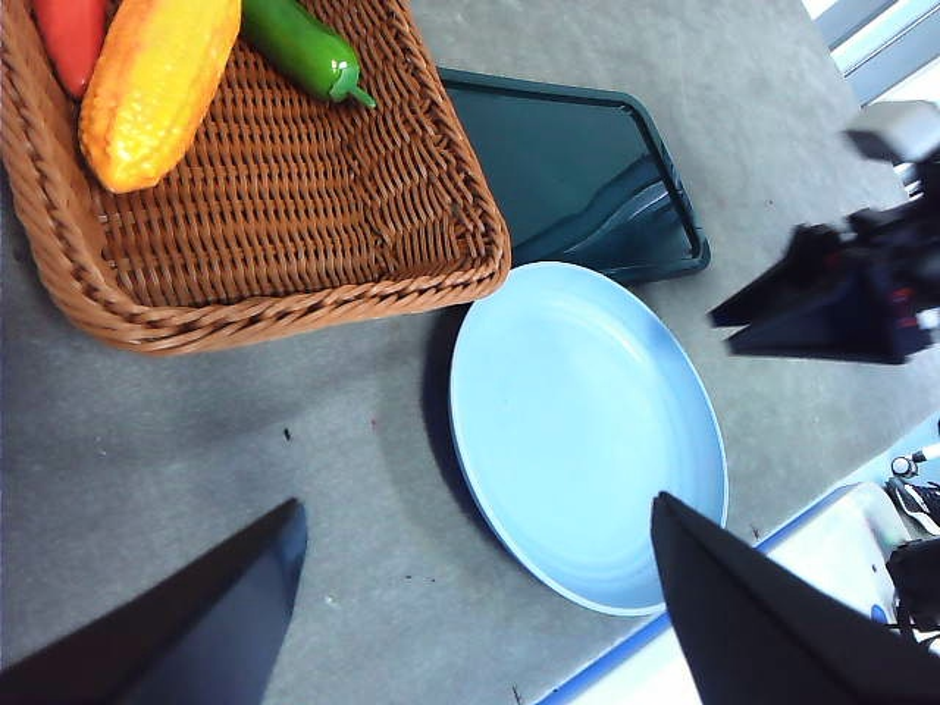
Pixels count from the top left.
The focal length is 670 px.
If we only count the gripper's forward direction, how far is the green pepper from the fingertips?
Answer:
26.1 cm ahead.
Does reaching the corn mean moving the hand left or right?
Answer:
I'd say left.
Which way should you move, and how far in each direction, so you point directly at the green pepper?
Answer:
Needs 8.9 cm to the left and 9.5 cm up to point at the green pepper.
I'd like to know the vertical offset, gripper frame, from my fingers' line to the corn.
Answer:
About 8.9 cm up.
